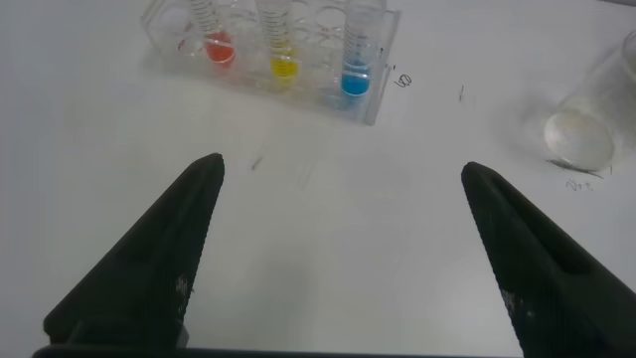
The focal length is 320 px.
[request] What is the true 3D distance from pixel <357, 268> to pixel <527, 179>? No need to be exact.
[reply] about 0.19 m
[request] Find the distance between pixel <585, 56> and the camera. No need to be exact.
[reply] about 0.36 m
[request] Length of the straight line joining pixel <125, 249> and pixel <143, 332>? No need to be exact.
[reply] about 0.02 m
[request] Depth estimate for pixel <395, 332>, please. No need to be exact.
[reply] about 0.26 m
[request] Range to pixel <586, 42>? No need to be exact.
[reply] about 0.37 m
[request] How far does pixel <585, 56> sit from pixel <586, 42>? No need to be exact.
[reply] about 0.02 m
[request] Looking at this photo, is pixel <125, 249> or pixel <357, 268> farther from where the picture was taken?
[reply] pixel <357, 268>
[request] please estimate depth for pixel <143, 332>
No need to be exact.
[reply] about 0.07 m
